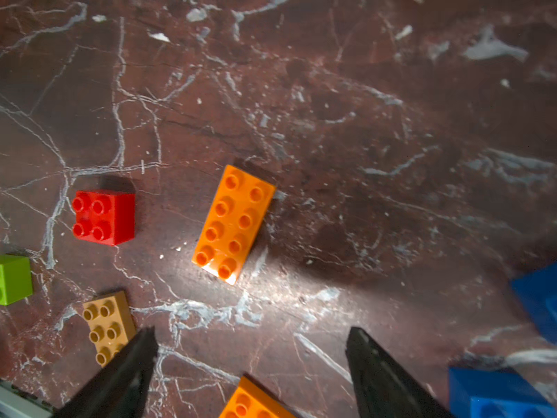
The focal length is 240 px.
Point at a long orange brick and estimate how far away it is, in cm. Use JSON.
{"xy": [233, 224], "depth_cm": 14.3}
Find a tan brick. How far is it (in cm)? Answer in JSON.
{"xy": [107, 326], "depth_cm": 17.5}
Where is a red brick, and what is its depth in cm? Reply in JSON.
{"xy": [103, 217], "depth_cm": 15.5}
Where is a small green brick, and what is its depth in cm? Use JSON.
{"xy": [0, 279], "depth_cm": 18.5}
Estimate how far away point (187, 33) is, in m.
0.148
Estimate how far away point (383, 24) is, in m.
0.122
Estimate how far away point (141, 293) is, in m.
0.177
